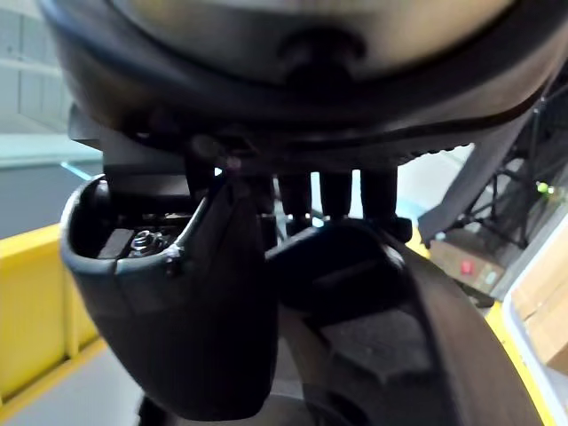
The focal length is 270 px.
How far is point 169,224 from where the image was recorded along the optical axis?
0.215 ft

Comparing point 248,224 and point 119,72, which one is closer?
point 119,72

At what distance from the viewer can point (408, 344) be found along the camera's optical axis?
0.223 ft

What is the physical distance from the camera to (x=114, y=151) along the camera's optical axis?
0.066m

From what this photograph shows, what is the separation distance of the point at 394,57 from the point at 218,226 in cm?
5.1

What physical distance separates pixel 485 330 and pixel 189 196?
0.094 metres

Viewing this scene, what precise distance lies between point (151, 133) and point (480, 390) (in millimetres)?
101

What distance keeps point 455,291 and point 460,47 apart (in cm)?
6.6

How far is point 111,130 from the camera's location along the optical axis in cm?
6.4

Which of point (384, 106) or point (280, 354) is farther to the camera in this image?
point (280, 354)

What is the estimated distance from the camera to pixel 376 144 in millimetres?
64

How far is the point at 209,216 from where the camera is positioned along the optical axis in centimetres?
6.0

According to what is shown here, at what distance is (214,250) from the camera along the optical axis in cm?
6.1

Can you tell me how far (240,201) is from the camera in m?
0.072

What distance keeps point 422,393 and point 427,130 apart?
6.2cm

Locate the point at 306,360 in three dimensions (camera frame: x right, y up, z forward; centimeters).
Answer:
(0.5, -4.2, 7.9)

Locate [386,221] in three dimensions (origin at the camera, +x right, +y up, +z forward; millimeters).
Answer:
(41, -2, 114)

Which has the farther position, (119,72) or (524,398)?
(524,398)

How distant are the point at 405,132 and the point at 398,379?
6.0 centimetres

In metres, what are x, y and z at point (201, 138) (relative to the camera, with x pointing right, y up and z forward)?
(-0.021, 0.019, 0.064)

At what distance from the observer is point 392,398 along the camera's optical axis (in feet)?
0.218
